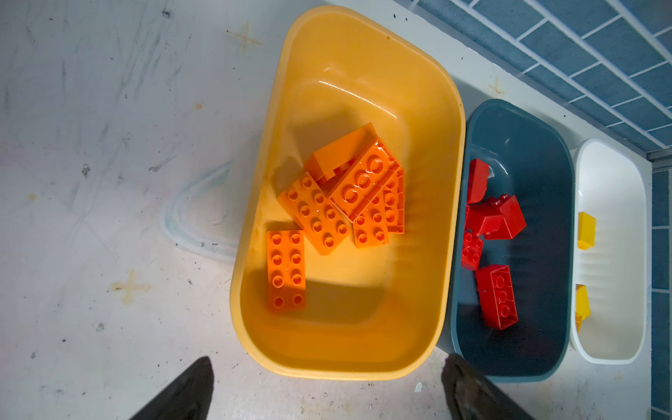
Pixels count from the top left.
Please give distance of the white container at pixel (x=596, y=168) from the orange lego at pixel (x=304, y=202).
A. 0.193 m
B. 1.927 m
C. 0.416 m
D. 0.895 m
C. 0.416 m

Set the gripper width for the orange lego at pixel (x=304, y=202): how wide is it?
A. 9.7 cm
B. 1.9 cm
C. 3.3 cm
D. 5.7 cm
C. 3.3 cm

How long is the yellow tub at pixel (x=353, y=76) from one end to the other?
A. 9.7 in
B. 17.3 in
A. 9.7 in

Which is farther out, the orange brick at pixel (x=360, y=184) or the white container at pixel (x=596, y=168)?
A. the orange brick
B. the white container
B. the white container

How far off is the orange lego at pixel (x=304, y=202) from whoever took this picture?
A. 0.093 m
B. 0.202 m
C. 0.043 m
B. 0.202 m

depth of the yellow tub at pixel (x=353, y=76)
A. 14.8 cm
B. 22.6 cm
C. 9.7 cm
B. 22.6 cm

